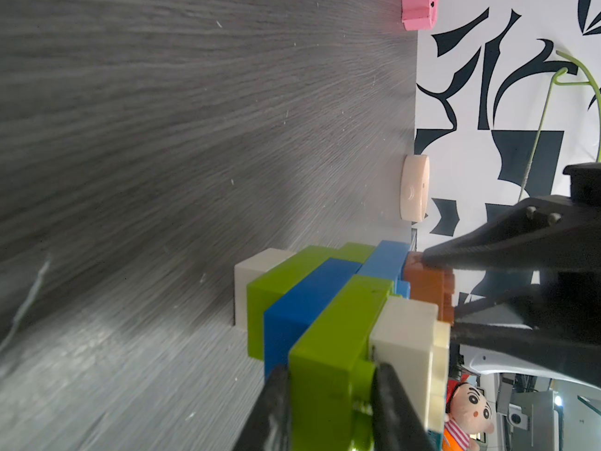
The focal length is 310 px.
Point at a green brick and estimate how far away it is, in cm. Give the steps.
Position in the image: (332, 367)
Opposite edges: (289, 365), (372, 377)
Size in the image = √((372 - 289)² + (377 - 365)²) = 84 px
Physical size ≈ 2.2 cm
Depth = focal length · physical size / size in the image = 310 · 2.2 / 84 = 8.1 cm
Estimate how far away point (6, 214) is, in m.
0.072
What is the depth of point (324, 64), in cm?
22.1
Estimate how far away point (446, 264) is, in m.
0.152
